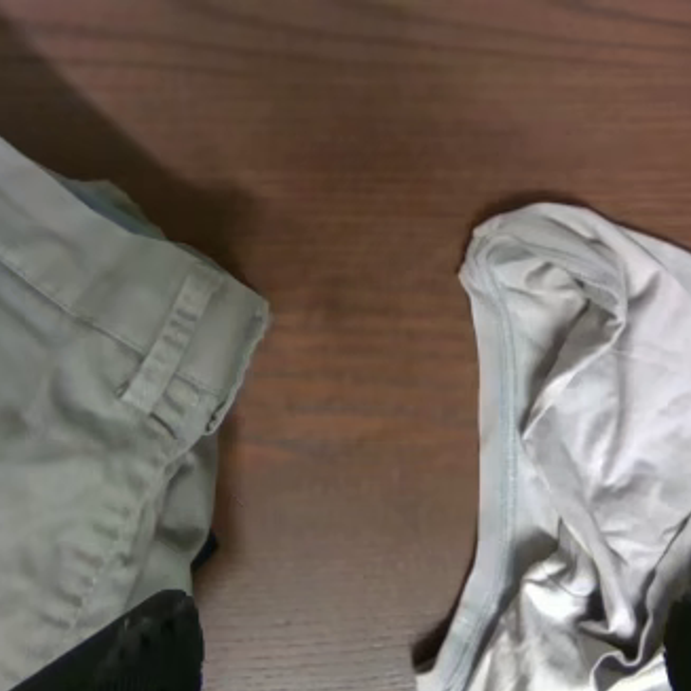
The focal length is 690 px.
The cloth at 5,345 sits 21.4 cm from the camera.
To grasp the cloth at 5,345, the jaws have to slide left.
